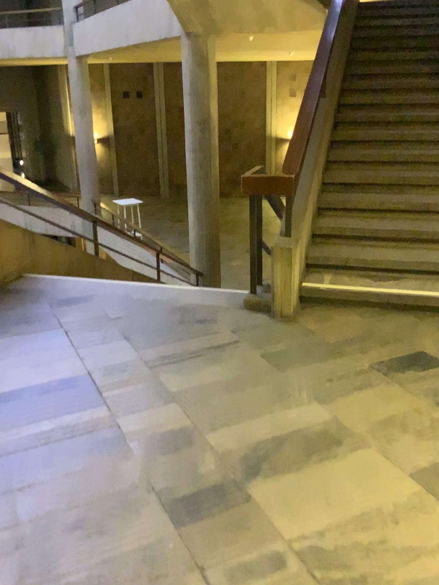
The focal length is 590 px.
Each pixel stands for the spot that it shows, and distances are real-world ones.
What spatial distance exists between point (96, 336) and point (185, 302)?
0.73 meters

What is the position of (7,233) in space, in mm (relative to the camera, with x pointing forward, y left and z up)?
(4617, 1648, 462)

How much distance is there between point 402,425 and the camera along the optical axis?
265 cm

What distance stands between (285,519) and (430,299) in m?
2.33

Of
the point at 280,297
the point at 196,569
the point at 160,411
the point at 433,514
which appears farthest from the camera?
the point at 280,297

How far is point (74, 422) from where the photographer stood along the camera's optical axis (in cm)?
273

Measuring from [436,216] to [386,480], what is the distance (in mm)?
2757

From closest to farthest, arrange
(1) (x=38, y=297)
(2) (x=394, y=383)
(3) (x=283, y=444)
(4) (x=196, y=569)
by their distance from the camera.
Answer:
1. (4) (x=196, y=569)
2. (3) (x=283, y=444)
3. (2) (x=394, y=383)
4. (1) (x=38, y=297)

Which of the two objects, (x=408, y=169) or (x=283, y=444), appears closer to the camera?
(x=283, y=444)

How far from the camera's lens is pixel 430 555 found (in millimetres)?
1929

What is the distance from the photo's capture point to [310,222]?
14.9 feet

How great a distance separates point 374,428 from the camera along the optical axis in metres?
2.64

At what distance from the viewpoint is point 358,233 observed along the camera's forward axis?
4.46m

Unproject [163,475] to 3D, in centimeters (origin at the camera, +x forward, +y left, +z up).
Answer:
(236, 22, -72)

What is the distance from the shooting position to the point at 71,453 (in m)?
2.51

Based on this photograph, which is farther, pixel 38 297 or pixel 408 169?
pixel 408 169

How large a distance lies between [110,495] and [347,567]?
90 centimetres

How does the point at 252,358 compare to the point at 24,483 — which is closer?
the point at 24,483

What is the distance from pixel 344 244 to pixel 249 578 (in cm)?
296

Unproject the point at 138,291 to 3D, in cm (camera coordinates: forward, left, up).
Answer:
(439, 60, 1)

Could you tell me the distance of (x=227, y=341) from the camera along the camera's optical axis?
355cm

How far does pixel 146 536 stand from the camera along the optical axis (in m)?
2.05

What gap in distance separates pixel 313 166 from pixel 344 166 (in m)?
0.95
